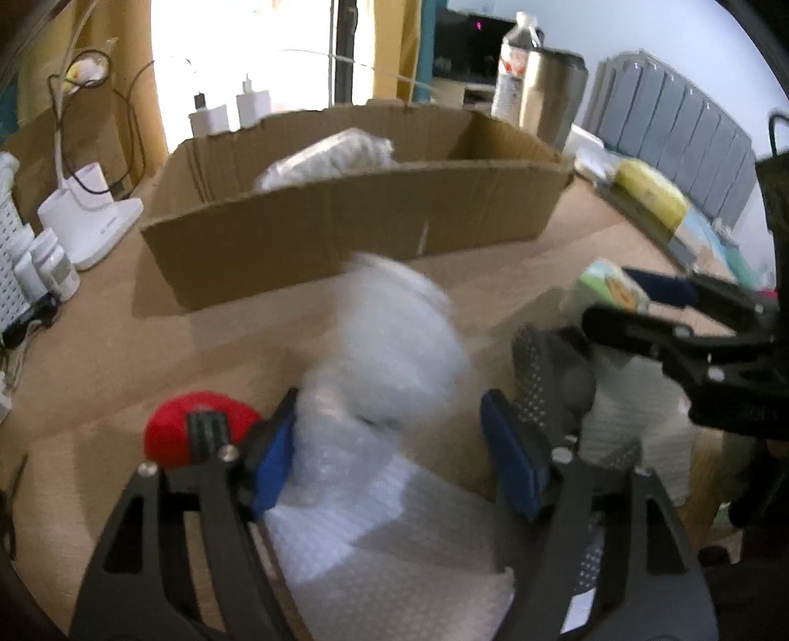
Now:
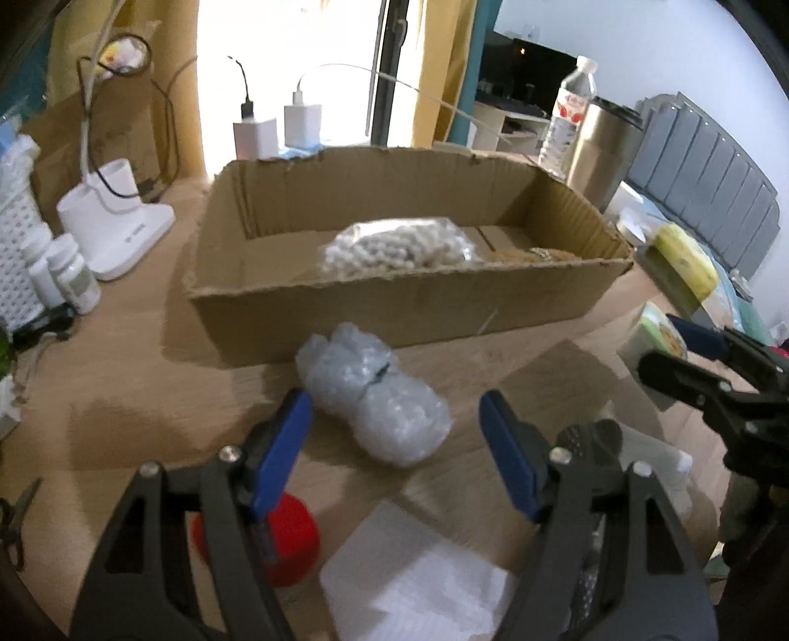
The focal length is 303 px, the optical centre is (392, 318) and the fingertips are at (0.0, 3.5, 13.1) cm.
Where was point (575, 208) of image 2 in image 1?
[514, 138]
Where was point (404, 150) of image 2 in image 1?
[337, 108]
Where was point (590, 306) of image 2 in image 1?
[541, 227]
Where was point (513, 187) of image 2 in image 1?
[451, 130]
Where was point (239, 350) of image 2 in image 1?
[191, 289]
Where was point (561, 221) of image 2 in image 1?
[503, 152]
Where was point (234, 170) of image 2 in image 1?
[188, 146]
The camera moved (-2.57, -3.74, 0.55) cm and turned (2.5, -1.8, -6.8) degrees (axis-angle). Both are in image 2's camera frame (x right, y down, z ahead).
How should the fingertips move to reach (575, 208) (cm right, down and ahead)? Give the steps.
Same point in image 1: (514, 138)
Lens distortion: too large to triangulate
Estimated depth ≈ 20.4 cm
Right of the camera ≈ 15.1 cm
Down from the camera ≈ -9.1 cm
From the fingertips = (right, down, depth) - fingertips = (15.1, -9.1, 20.4) - (0.0, 3.5, 13.1) = (15.1, -12.6, 7.3) cm
Is that point where the fingertips would close? no
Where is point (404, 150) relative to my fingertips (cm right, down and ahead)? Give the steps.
Same point in image 1: (337, 108)
Lens distortion: too large to triangulate
Estimated depth ≈ 19.2 cm
Right of the camera ≈ 0.9 cm
Down from the camera ≈ -12.0 cm
From the fingertips = (right, down, depth) - fingertips = (0.9, -12.0, 19.2) - (0.0, 3.5, 13.1) = (0.9, -15.5, 6.1) cm
Is that point where the fingertips would close? no
